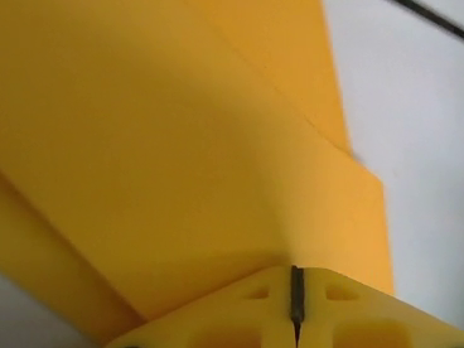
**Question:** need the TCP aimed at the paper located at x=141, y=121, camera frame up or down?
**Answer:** Move up in the image.

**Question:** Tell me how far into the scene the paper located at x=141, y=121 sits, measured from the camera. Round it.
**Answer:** Estimated at 7 centimetres.

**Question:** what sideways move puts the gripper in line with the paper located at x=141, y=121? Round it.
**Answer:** Should be 2 centimetres to the left.

